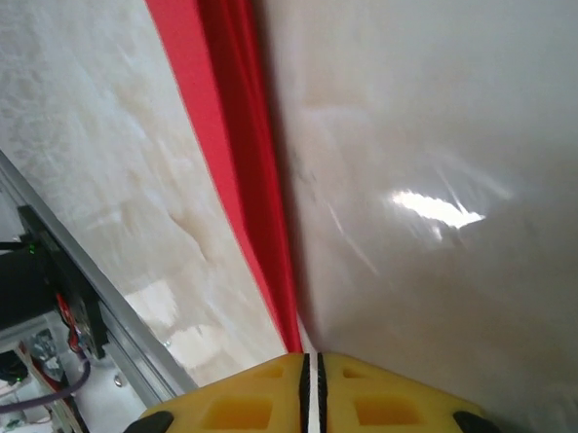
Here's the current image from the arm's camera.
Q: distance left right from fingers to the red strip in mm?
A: left by 22mm
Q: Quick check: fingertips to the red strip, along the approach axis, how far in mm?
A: about 18mm
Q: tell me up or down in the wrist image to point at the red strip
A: up
